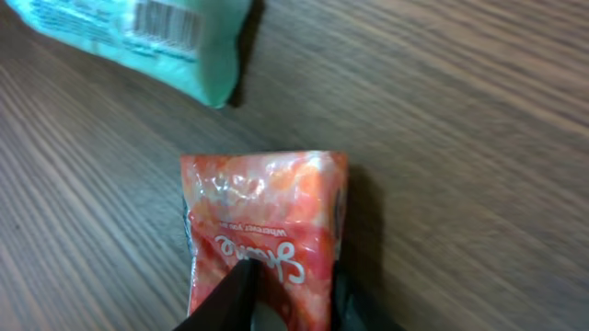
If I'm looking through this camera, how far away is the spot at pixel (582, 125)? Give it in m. ~0.083 m
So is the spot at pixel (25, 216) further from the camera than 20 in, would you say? No
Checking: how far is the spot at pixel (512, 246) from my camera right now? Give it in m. ~0.087 m
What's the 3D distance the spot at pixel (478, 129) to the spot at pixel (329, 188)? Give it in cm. ~5.4 cm
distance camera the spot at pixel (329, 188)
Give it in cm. ~7.7 cm
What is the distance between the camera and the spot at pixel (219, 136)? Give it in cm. ~12.8 cm
